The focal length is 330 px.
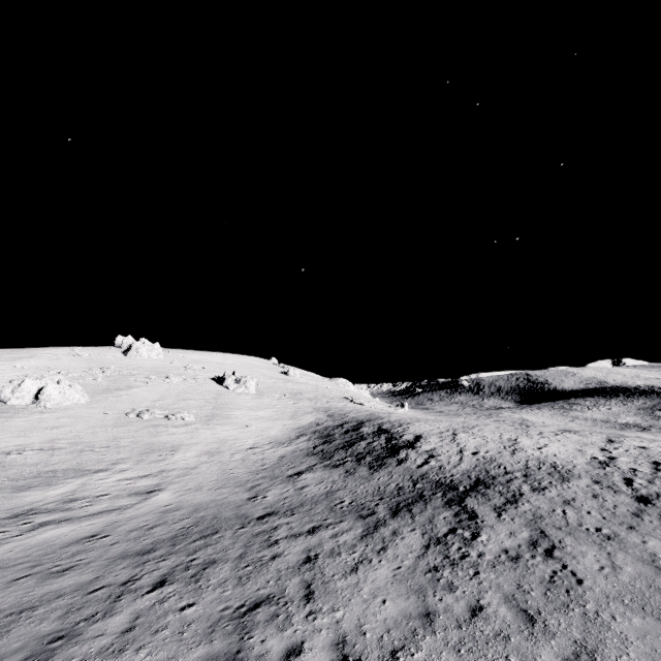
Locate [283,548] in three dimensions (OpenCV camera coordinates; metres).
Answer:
(-1.55, 7.19, 10.88)

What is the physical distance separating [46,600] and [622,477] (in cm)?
2101

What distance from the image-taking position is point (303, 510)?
561 inches

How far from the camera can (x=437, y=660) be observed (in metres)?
6.12

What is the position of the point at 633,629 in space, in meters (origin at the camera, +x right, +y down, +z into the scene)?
(5.98, 5.90, 6.52)

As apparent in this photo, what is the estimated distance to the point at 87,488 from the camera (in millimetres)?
18750

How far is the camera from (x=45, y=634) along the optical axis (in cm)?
742

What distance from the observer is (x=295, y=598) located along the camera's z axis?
8.23 metres

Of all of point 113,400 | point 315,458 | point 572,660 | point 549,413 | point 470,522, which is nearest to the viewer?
point 572,660

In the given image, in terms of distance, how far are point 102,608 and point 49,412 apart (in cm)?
3231

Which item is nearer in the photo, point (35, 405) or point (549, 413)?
point (35, 405)

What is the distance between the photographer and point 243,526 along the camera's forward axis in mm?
12961

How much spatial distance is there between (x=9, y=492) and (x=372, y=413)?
34.0 meters

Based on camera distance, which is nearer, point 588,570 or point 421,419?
point 588,570

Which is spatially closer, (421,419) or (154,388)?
(421,419)

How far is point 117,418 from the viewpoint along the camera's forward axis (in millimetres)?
33281

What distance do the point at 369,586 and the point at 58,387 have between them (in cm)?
3951

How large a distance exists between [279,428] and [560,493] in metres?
28.5

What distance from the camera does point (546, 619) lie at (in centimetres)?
699

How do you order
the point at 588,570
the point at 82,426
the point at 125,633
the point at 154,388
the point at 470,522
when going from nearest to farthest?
the point at 125,633 < the point at 588,570 < the point at 470,522 < the point at 82,426 < the point at 154,388

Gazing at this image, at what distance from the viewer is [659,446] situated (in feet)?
65.5

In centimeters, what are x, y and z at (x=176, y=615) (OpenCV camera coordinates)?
(-367, 676, 786)

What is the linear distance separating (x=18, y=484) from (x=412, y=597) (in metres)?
22.4
